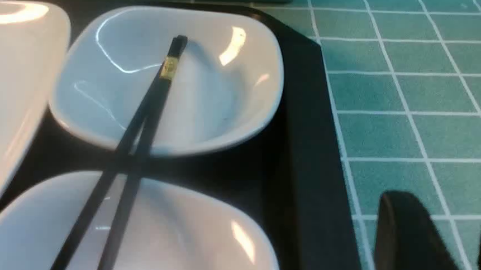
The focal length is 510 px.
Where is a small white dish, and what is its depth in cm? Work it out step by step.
Position in the image: (226, 90)
Edge pixels: (62, 72), (281, 92)
Size in the image = sqrt((281 - 62)**2 + (92 - 72)**2) = 220 px
True size ~ 12.4 cm
Distance = focal length * true size / size in the image = 510 * 12.4 / 220 = 28.7 cm
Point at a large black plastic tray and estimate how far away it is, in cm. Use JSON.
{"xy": [273, 176], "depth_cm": 26.6}
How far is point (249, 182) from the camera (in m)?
0.268
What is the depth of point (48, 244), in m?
0.214
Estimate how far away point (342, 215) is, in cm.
23.0
